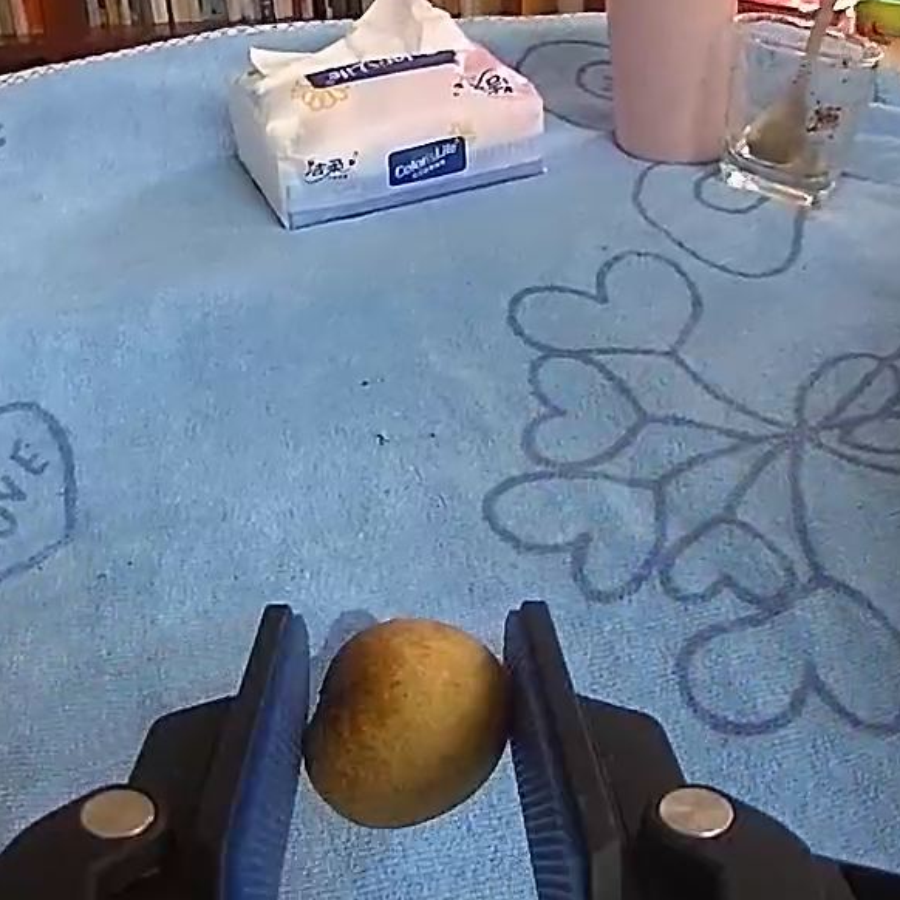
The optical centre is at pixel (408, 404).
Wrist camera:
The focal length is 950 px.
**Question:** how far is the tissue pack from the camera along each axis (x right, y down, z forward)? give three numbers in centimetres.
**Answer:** (-0.2, -11.9, 39.8)

